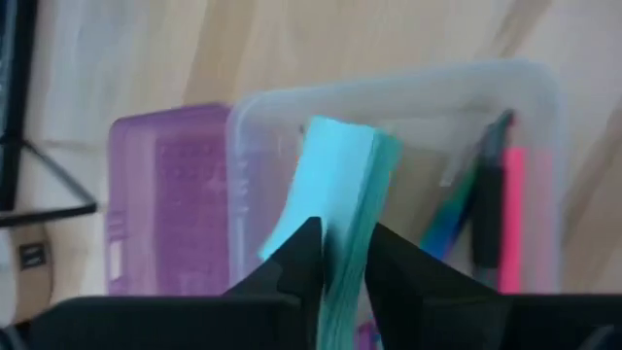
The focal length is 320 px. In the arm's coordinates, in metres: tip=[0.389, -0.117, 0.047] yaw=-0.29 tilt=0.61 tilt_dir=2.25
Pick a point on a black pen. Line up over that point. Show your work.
Black pen: at (490, 194)
Going straight down, the gripper lands at: (342, 232)
Error right in the image ~ 0.045 m
Error up in the image ~ 0.011 m
Image right, in the arm's axes = (cos(yaw), sin(yaw)) = (cos(-0.29), sin(-0.29)) = (0.958, -0.286)
Image up, in the arm's axes = (-sin(yaw), cos(yaw)) = (0.286, 0.958)
Move = error right * image right + error up * image up = 0.045 * (0.958, -0.286) + 0.011 * (0.286, 0.958) = (0.046, -0.002) m
Goal = tip + move = (0.389, -0.117) + (0.046, -0.002) = (0.435, -0.119) m
Length of the move = sqrt(0.046**2 + (-0.002)**2) = 0.046 m
Lined up already (within 0.02 m)? 0.046 >= 0.02, so no
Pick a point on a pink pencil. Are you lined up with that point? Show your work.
Pink pencil: at (513, 224)
Going straight down, the gripper lands at: (342, 232)
Error right in the image ~ 0.053 m
Error up in the image ~ -0.001 m
Image right, in the arm's axes = (cos(yaw), sin(yaw)) = (cos(-0.29), sin(-0.29)) = (0.958, -0.286)
Image up, in the arm's axes = (-sin(yaw), cos(yaw)) = (0.286, 0.958)
Move = error right * image right + error up * image up = 0.053 * (0.958, -0.286) + (-0.001) * (0.286, 0.958) = (0.050, -0.016) m
Goal = tip + move = (0.389, -0.117) + (0.050, -0.016) = (0.439, -0.133) m
Length of the move = sqrt(0.050**2 + (-0.016)**2) = 0.052 m
Lined up (within 0.02 m)? 0.052 >= 0.02, so no
